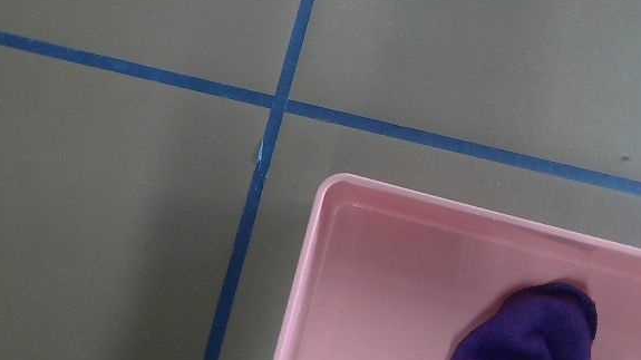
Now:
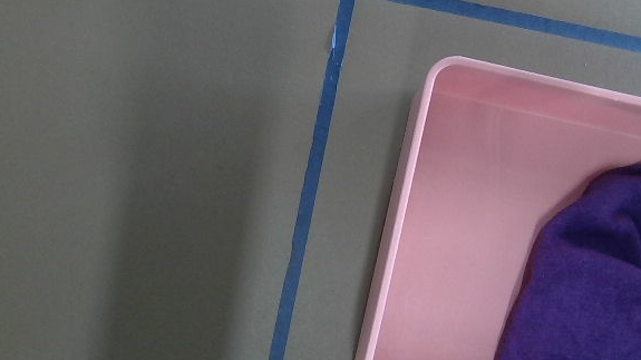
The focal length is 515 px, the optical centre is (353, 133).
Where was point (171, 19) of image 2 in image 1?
[110, 128]
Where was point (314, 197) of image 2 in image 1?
[231, 306]
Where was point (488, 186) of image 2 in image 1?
[404, 301]
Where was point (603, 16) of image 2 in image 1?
[513, 139]
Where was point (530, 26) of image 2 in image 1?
[444, 146]
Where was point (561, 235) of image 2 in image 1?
[473, 355]
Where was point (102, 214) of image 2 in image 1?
[17, 315]
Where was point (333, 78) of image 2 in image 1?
[258, 188]
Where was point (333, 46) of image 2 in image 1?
[260, 158]
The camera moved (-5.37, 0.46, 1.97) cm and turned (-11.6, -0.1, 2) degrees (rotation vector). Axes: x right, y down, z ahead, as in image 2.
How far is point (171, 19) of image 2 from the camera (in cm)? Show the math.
In image 1: (110, 128)
Lens distortion: small
With the camera's turn undone = (110, 128) rotated by (11.6, 0.1, -2) degrees = (104, 31)
Shift in x = 104 - 171 = -67 px
Pixels from centre = 104 - 353 = -249 px
Depth = (focal length · move right - pixels from centre · move ahead) / shift = (515 · (-5.37) - (-249) · 1.97) / (-67) = (-2765.55 - (-490.53)) / (-67) = -2275.02 / (-67) = 34.0 cm
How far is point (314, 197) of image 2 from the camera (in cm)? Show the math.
In image 1: (231, 306)
Lens distortion: small
With the camera's turn undone = (231, 306) rotated by (11.6, 0.1, -2) degrees = (242, 200)
Shift in x = 242 - 314 = -72 px
Pixels from centre = 242 - 353 = -111 px
Depth = (focal length · move right - pixels from centre · move ahead) / shift = (515 · (-5.37) - (-111) · 1.97) / (-72) = (-2765.55 - (-218.67)) / (-72) = -2546.88 / (-72) = 35.4 cm
